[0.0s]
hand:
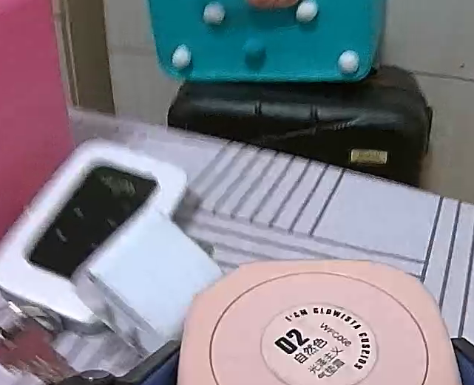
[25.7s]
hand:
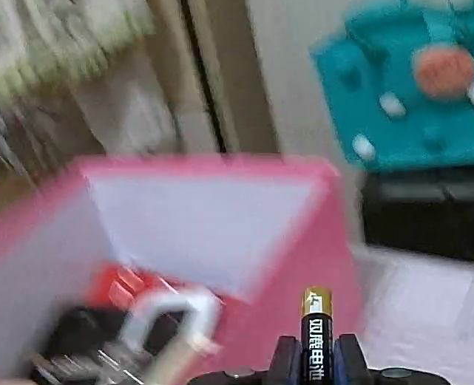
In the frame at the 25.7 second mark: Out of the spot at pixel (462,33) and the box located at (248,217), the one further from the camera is the spot at pixel (462,33).
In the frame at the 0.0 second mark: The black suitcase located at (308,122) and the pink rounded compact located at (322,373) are 608 mm apart.
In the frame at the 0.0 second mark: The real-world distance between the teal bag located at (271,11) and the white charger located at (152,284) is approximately 567 mm.
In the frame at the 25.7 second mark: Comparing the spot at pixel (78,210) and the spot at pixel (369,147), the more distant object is the spot at pixel (369,147).
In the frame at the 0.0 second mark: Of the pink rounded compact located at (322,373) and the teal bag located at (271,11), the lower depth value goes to the pink rounded compact.
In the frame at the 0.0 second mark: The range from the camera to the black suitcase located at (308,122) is 699 mm.
